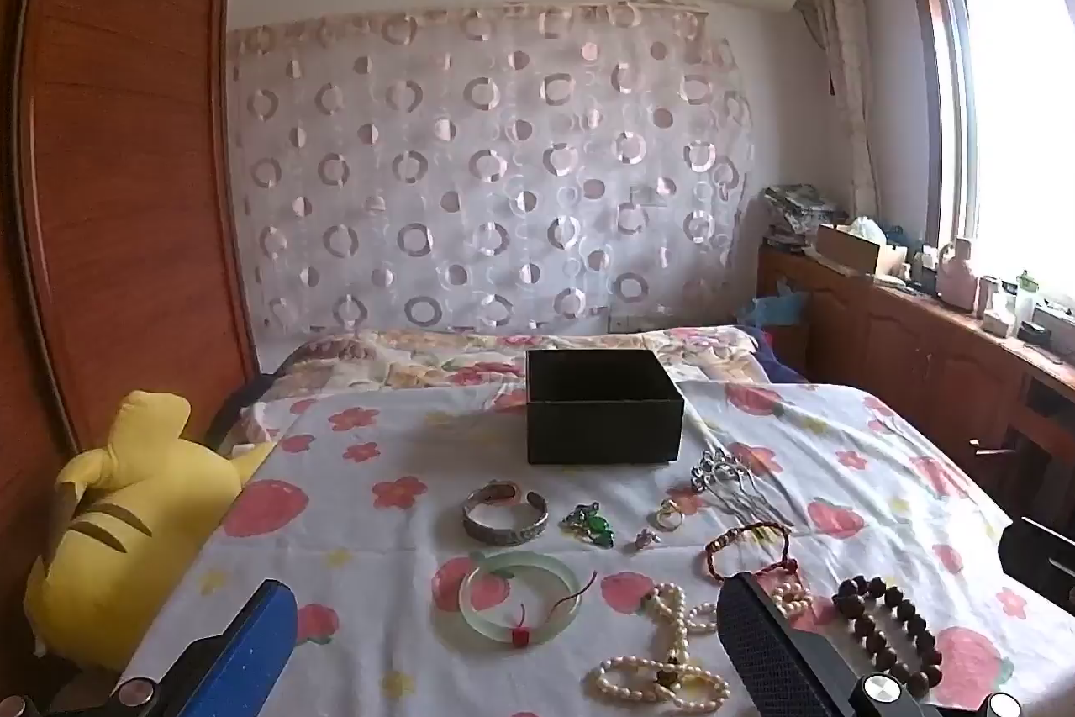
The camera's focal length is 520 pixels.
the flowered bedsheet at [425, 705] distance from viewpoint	23 cm
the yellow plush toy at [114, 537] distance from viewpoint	46 cm
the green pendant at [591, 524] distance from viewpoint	35 cm
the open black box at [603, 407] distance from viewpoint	40 cm
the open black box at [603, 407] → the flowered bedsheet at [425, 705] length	26 cm
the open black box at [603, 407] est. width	13 cm
